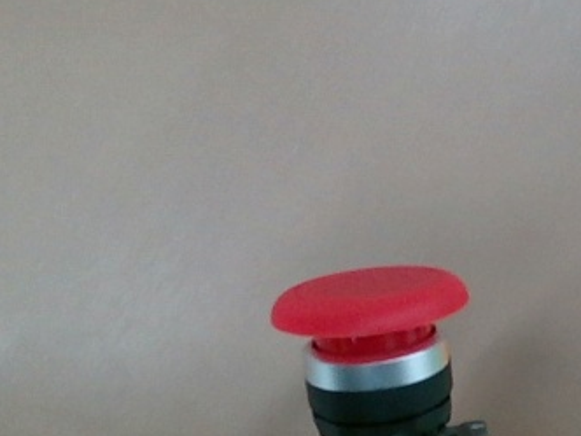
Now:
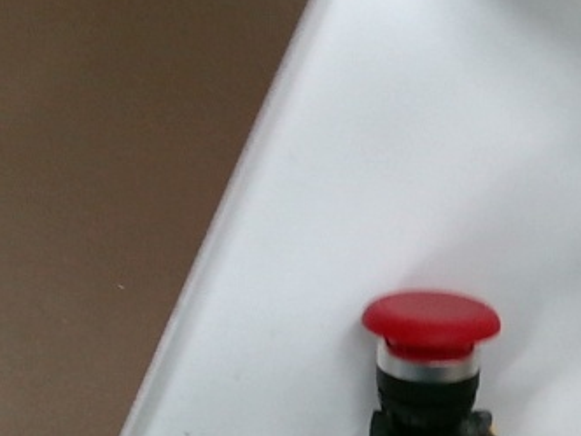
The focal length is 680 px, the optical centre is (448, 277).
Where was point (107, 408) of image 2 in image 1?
out of view
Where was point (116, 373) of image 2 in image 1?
out of view
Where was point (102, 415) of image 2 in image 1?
out of view
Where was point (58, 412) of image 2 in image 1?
out of view
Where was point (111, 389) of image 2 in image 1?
out of view
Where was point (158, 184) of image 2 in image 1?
out of view
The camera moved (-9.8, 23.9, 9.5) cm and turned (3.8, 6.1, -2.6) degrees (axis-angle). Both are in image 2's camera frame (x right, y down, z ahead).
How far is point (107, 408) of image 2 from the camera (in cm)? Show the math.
Same point in image 1: out of view, so can't triangulate
Depth: about 36.3 cm
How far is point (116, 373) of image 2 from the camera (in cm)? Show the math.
Same point in image 1: out of view, so can't triangulate
Depth: about 35.9 cm
